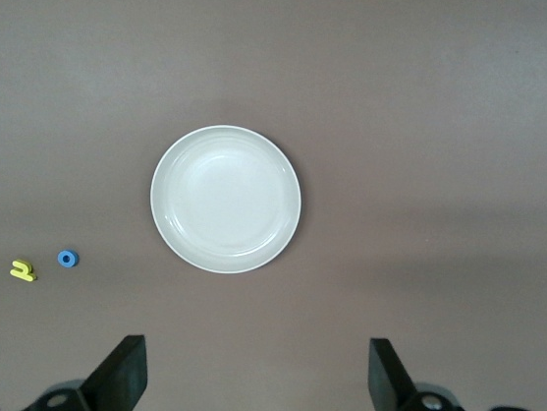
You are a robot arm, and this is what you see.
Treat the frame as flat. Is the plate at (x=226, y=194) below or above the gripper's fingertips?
above
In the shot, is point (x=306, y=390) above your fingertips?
no
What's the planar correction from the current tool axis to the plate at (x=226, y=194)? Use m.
left: 0.068 m; up: 0.037 m
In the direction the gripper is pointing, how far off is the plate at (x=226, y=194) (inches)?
14.4 in
